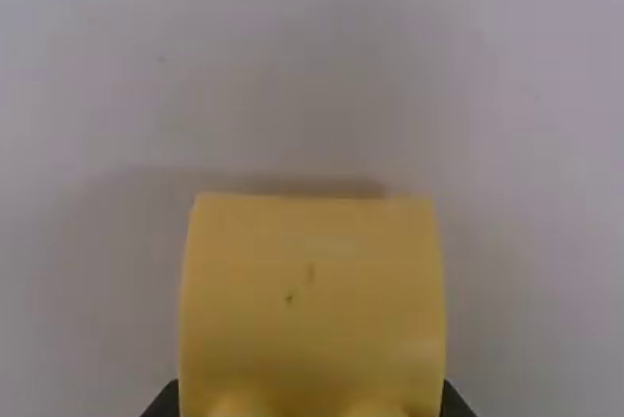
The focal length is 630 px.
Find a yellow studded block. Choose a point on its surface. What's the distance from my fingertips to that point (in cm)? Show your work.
Where the fingertips would meet: pixel (296, 416), depth ≈ 9.5 cm
Yellow studded block: pixel (313, 318), depth ≈ 7.2 cm
Forward = object depth − fingertip depth = 7.2 − 9.5 = -2.3 cm
Right of the fingertips ≈ 0.2 cm
Down from the fingertips ≈ -2.0 cm
Total distance = √(forward² + right² + down²) = √((-2.3)² + 0.2² + (-2.0)²) = 3.1 cm
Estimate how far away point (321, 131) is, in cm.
9.2
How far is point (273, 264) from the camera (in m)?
0.075
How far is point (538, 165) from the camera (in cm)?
9.1
